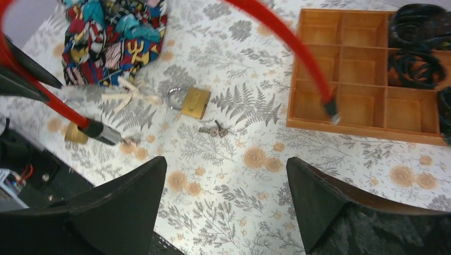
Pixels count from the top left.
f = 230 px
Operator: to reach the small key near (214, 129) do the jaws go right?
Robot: No
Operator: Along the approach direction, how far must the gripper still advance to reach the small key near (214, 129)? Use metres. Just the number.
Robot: 0.244
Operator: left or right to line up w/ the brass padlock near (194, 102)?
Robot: left
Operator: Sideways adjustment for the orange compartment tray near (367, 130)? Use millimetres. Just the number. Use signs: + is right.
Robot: +258
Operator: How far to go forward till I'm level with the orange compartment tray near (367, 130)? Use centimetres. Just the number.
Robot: 18.7
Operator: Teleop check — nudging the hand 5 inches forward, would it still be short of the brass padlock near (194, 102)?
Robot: Yes
